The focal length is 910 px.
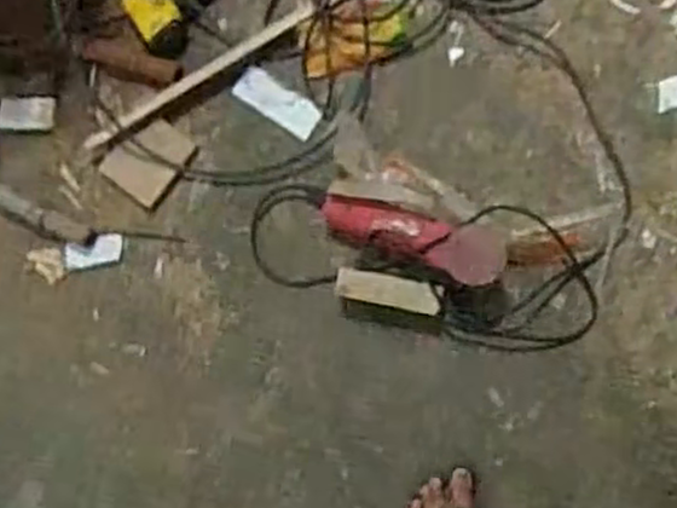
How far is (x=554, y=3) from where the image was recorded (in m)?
1.398

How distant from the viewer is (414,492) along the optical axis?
4.520 feet

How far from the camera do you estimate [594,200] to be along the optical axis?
1364 millimetres

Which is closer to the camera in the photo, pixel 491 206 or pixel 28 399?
pixel 491 206

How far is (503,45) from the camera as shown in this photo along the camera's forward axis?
140.7 centimetres

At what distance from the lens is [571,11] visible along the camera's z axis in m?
1.394

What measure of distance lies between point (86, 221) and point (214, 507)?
20.11 inches

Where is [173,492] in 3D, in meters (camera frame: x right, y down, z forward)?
(-0.269, 0.389, 1.476)

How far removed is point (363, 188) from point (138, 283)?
1.345 ft

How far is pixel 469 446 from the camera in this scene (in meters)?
1.362

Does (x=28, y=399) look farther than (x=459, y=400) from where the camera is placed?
Yes

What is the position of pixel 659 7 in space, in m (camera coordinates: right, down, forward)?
(0.485, -0.372, 1.371)

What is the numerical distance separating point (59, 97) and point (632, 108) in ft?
3.012

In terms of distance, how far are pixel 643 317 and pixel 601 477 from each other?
24.5 centimetres

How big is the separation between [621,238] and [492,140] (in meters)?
0.246

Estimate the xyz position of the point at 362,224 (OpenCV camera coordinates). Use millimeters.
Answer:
(37, -46, 1407)

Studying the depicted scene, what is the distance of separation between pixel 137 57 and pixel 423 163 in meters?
0.498

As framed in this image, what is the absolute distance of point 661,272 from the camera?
52.83 inches

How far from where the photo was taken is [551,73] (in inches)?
54.75

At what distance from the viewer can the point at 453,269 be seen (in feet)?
4.389
